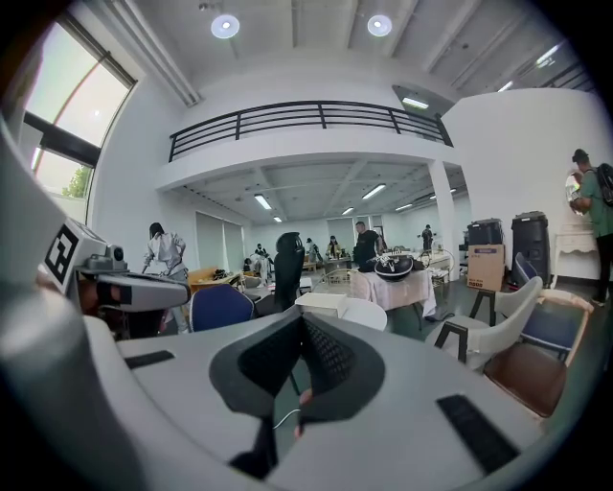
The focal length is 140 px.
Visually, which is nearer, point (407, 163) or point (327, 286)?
point (407, 163)

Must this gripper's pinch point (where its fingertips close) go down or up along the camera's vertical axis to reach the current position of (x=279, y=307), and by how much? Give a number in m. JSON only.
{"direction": "down", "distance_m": 0.479}

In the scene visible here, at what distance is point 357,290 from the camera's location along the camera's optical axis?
1452 mm

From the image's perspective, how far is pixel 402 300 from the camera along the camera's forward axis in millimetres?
1099

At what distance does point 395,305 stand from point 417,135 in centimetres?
342.9

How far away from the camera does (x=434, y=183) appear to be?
7.158 feet

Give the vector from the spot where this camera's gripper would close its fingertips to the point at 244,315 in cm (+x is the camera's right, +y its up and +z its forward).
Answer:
(-42.4, -47.6, 82.5)

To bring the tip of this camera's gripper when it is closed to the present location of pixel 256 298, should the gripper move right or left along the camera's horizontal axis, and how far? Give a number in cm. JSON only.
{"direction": "left", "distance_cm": 39.2}

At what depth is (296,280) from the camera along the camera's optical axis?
1355 mm

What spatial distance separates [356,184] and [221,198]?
12.825ft

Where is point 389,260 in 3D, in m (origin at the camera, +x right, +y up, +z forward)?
(0.778, -0.163, 1.209)

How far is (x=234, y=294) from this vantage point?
95.1 cm

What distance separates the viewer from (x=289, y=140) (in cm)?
191.7

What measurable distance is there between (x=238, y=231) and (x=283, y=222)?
1.897m

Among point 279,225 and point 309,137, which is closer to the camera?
point 309,137

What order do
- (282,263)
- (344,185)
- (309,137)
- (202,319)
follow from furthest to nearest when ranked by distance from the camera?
(344,185)
(309,137)
(282,263)
(202,319)

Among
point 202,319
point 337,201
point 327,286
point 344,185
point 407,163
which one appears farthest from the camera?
point 337,201

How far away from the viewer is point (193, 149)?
6.781 feet

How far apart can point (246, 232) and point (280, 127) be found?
393.7 centimetres

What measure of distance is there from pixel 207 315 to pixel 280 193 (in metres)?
3.767

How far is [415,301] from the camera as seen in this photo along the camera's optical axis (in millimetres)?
1086

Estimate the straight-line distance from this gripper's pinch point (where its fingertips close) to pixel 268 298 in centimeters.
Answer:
164.7

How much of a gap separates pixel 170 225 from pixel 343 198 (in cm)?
488.5

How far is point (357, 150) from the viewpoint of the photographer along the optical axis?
1.943 metres

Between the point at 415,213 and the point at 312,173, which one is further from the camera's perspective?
the point at 415,213

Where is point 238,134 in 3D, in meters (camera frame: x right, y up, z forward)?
(-1.155, 1.901, 2.065)

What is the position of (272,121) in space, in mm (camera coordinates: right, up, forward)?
(-569, 2155, 2088)
